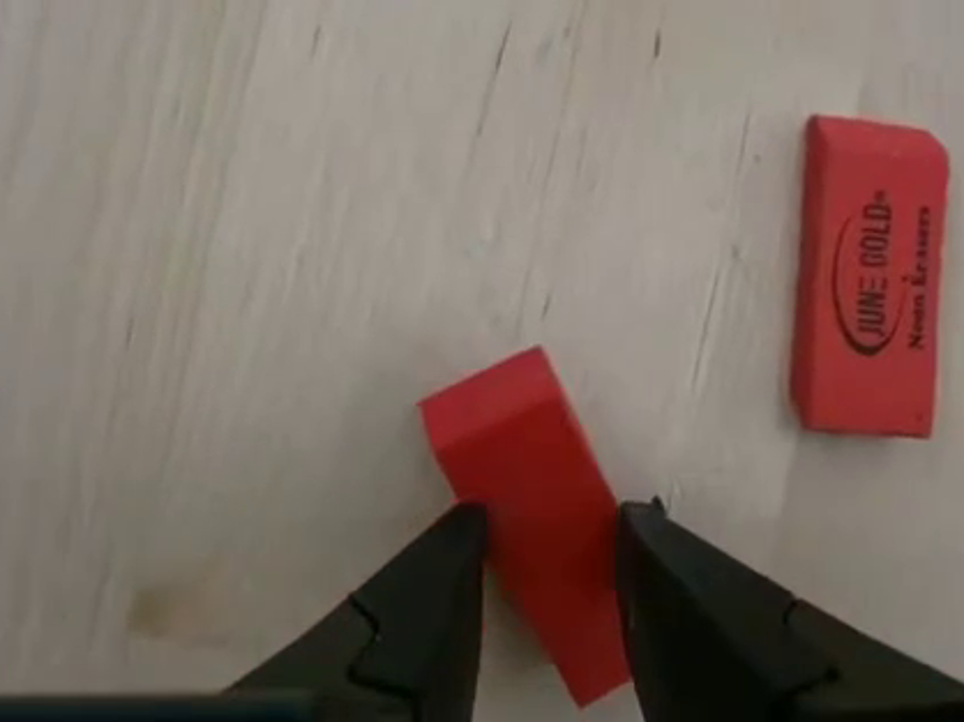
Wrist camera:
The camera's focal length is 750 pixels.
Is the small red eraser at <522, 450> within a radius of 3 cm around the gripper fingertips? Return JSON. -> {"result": true}
